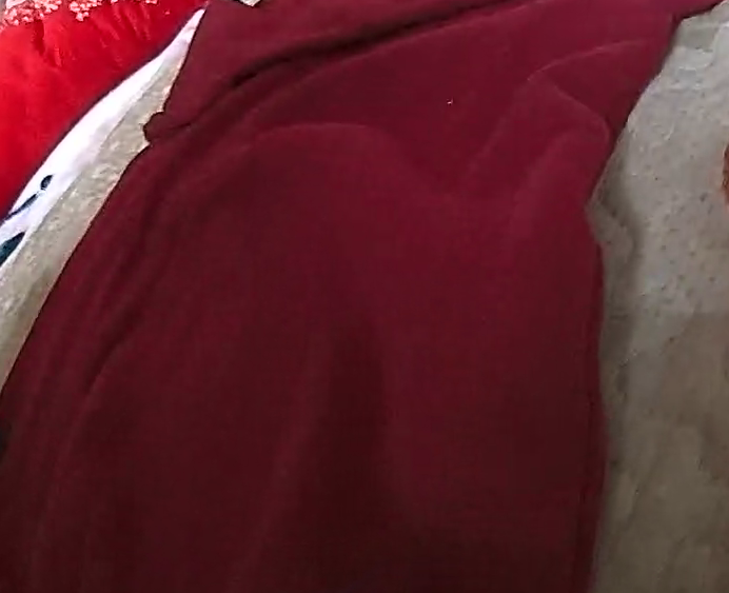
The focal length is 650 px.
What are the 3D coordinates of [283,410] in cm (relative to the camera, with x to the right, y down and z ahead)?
(-2.3, 3.1, 17.9)

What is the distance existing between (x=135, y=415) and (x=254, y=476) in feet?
0.245

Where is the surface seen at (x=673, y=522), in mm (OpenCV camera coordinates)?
(59, 42, 109)

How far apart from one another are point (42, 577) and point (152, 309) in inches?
4.50

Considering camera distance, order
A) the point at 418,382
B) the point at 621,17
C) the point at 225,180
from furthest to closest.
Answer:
the point at 225,180
the point at 621,17
the point at 418,382

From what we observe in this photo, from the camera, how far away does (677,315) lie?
13.6cm

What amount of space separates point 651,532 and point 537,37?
19.6cm

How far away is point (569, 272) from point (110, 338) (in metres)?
0.200

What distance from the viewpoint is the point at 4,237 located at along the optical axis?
663 millimetres

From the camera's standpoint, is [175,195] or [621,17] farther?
[175,195]

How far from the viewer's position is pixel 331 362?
18.0cm

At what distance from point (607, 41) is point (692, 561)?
18.5cm

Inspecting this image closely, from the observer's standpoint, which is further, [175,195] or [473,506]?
[175,195]

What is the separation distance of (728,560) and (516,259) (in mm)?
95

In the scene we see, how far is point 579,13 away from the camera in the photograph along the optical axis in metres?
0.233

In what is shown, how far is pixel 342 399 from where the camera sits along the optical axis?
0.169 m

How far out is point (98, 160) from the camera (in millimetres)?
531

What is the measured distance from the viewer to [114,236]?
334mm

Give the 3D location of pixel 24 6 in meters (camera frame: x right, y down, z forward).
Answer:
(-0.424, -0.373, 0.664)

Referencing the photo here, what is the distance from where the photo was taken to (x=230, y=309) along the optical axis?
225 mm

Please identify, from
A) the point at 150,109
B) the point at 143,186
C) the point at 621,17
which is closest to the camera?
the point at 621,17

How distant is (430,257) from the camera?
0.608ft

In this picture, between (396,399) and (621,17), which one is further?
(621,17)
